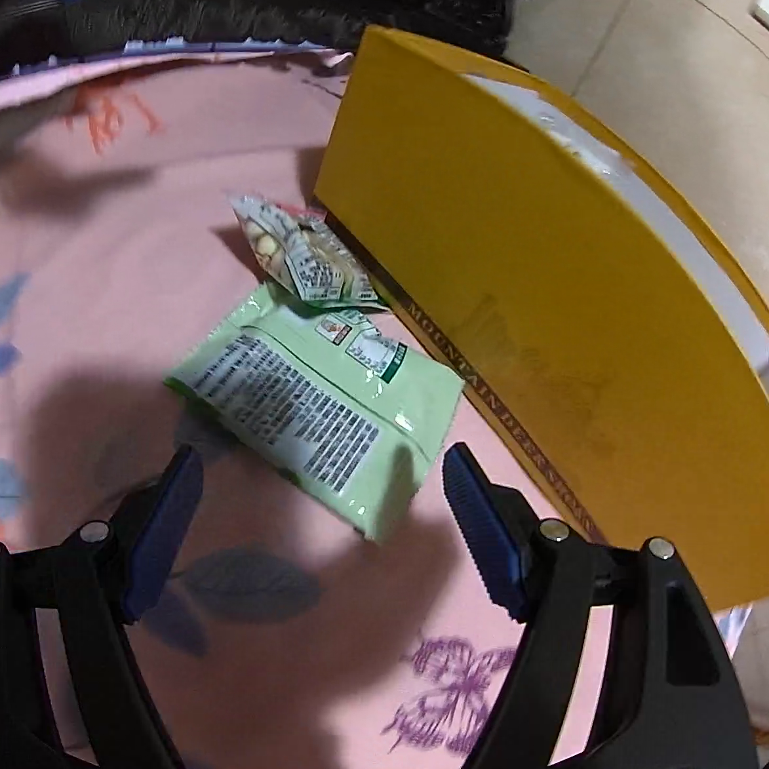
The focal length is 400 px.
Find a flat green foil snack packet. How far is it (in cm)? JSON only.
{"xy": [317, 406], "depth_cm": 15.2}
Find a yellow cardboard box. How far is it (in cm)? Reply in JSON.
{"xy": [558, 309], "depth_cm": 13.2}
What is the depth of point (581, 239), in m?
0.114
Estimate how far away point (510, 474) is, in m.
0.167
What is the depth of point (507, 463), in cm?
17.0
